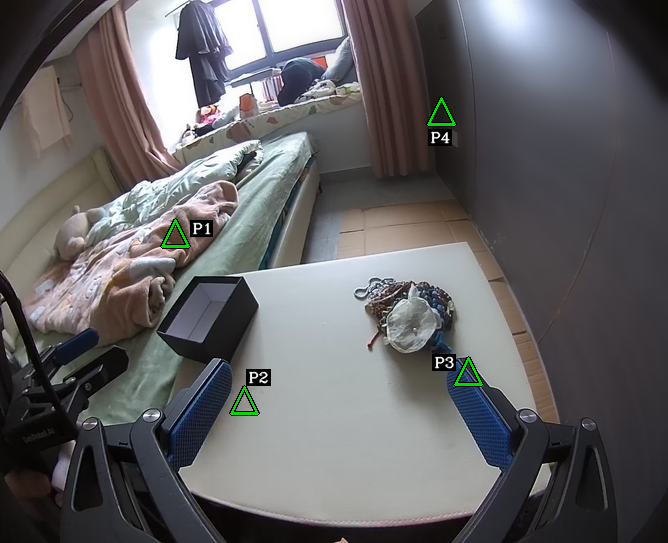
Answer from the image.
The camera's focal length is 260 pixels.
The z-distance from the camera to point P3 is 9.0 cm.
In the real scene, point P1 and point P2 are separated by 46.1 cm, point to point.
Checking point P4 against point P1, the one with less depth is point P1.
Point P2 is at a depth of 26.2 cm.
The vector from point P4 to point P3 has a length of 157.3 cm.
